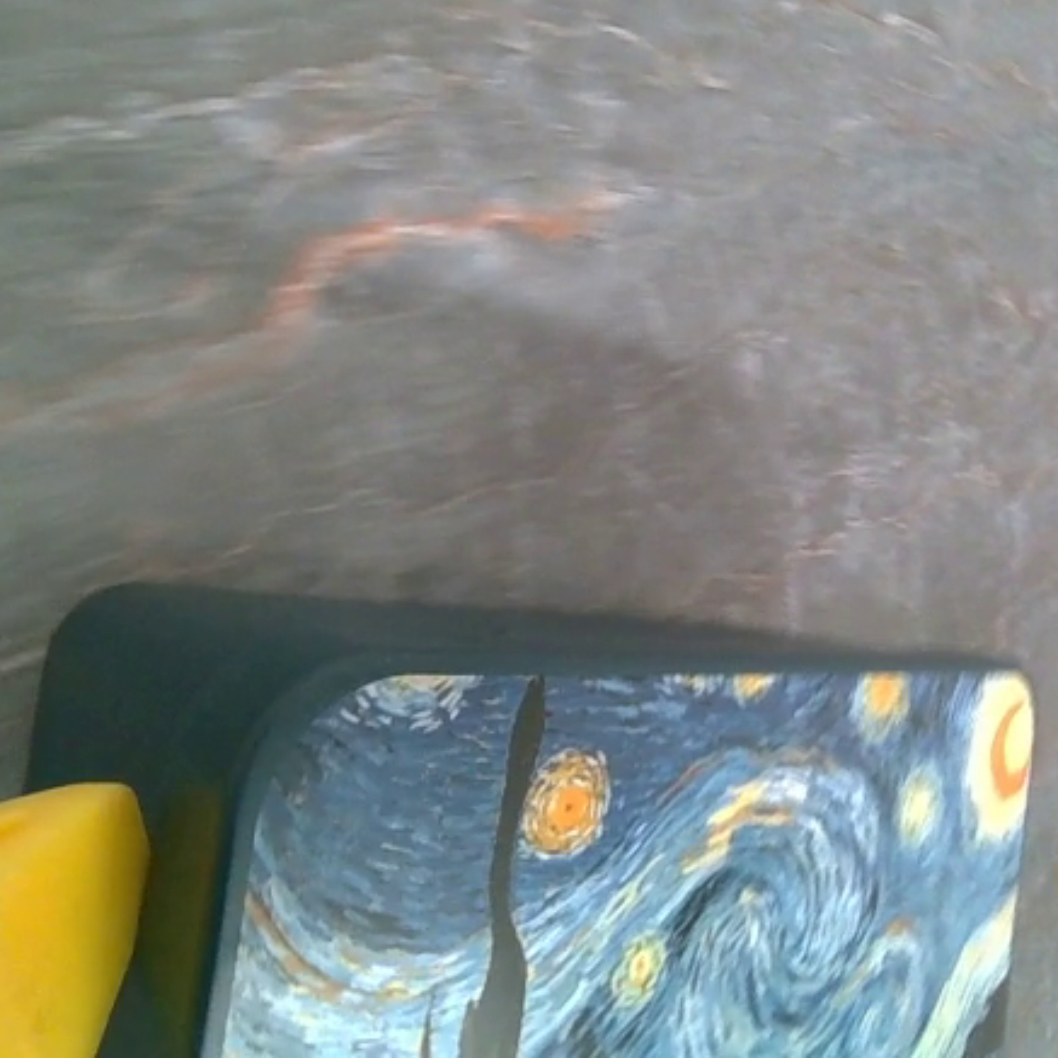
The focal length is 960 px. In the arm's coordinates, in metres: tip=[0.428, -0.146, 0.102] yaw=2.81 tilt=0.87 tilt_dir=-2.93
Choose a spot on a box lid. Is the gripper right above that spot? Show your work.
Box lid: at (630, 865)
Going straight down, the gripper lands at: (514, 796)
Gap right in the image ≈ 0.017 m
Gap up in the image ≈ -0.013 m
Image right, in the arm's axes = (cos(yaw), sin(yaw)) = (cos(2.81), sin(2.81)) = (-0.946, 0.326)
Image up, in the arm's axes = (-sin(yaw), cos(yaw)) = (-0.326, -0.946)
Move = gap right * image right + gap up * image up = 0.017 * (-0.946, 0.326) + (-0.013) * (-0.326, -0.946) = (-0.012, 0.018) m
Target = tip + move = (0.428, -0.146) + (-0.012, 0.018) = (0.416, -0.128) m
Distance to move = sqrt((-0.012)^2 + 0.018^2) = 0.022 m
Lined up (within 0.02 m)? 0.022 >= 0.02, so no
